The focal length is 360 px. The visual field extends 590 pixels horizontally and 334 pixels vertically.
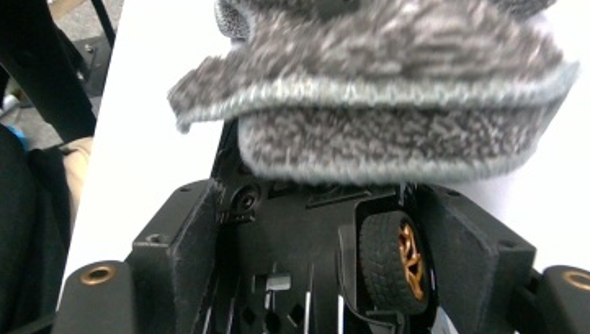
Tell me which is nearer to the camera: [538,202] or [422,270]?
[422,270]

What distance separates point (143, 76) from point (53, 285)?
139 millimetres

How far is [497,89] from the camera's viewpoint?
0.071 m

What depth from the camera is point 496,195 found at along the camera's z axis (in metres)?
0.135

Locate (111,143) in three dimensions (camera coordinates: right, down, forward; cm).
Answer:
(-8.9, -1.2, 16.9)

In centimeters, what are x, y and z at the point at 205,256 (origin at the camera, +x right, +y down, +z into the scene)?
(-2.0, 2.0, 7.8)

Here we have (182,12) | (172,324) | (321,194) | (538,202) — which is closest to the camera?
(172,324)

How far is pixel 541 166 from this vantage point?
140mm

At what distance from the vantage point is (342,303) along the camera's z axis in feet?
0.229

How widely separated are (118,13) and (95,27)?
10.2cm

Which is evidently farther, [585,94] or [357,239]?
[585,94]

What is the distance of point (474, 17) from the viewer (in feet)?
0.237

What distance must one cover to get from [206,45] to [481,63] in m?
0.161

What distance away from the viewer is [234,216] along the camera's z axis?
88 millimetres

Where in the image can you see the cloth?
[389,87]

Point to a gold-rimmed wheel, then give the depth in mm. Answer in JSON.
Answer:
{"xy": [393, 259], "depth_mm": 69}

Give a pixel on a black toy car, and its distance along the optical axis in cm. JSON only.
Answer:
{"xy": [293, 252], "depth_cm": 7.9}

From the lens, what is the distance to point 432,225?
0.080 metres

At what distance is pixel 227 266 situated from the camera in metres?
0.083
